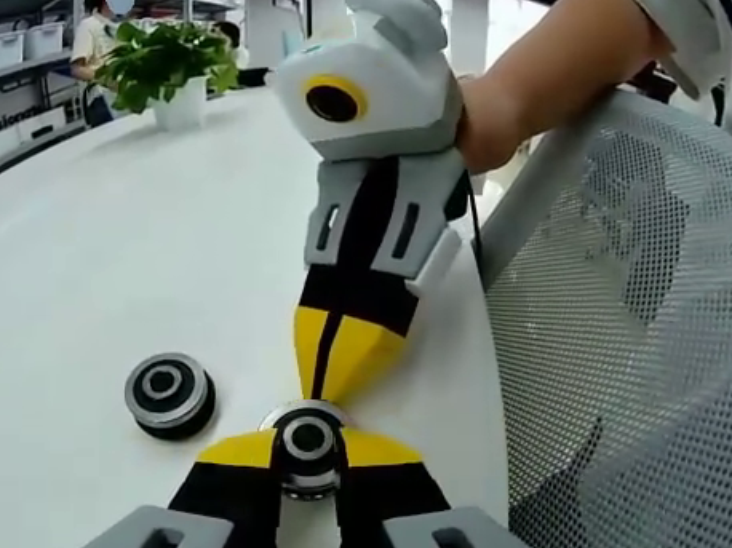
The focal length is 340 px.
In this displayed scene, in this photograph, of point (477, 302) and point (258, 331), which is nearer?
point (258, 331)

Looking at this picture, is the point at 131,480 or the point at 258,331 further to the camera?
the point at 258,331

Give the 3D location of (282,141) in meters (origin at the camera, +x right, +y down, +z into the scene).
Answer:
(-0.142, -0.233, 0.545)

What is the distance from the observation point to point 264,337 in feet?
0.61

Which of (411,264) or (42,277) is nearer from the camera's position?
(411,264)

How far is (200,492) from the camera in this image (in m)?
0.06

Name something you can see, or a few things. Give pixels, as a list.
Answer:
- chair (649, 369)

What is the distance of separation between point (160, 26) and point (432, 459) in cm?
91.6

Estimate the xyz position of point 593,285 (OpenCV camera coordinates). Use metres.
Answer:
(0.151, 0.007, 0.185)

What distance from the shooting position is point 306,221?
305 mm

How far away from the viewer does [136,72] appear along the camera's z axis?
0.53m

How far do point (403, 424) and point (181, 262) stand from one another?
7.88 inches

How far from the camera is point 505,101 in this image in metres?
0.20

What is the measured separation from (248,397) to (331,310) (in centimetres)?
6.1

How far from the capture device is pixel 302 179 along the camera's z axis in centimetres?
39.1

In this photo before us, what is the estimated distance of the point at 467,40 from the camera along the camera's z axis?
426.7 cm

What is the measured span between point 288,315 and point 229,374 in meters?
0.06

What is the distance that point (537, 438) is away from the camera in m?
0.16
